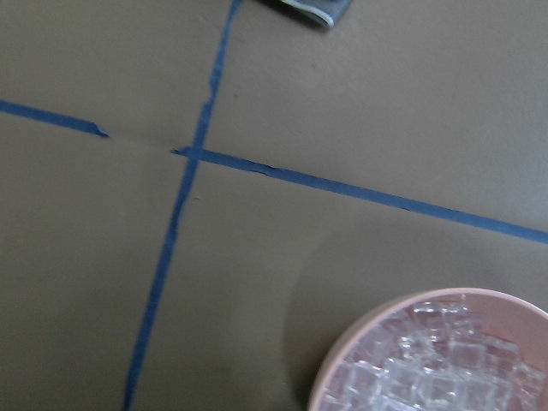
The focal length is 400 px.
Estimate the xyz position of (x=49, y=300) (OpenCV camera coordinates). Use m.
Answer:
(-0.185, 0.079, 0.324)

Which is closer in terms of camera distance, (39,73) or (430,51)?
(39,73)

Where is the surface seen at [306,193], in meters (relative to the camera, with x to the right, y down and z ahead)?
(0.027, -0.010, 0.346)

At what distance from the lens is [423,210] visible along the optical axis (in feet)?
1.157

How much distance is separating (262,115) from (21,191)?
21.1 centimetres

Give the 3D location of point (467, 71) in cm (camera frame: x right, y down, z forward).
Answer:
(17.6, -12.2, 36.4)

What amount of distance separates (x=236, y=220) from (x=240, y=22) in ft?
0.574

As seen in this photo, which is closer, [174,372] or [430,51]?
[174,372]

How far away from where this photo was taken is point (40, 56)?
33.5 centimetres

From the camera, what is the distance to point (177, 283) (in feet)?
1.093

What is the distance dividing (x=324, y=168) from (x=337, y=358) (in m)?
0.164

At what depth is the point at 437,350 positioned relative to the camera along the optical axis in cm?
29.7

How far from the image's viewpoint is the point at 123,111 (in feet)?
1.108

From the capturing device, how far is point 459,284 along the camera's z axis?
13.80 inches

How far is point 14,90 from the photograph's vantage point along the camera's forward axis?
0.332 m

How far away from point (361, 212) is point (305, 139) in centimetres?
8.2

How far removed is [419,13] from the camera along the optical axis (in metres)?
0.364

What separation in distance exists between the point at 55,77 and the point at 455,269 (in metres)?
0.384

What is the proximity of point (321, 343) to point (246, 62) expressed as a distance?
0.831 feet

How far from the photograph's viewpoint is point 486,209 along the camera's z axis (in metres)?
0.357

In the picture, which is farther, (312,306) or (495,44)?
(495,44)
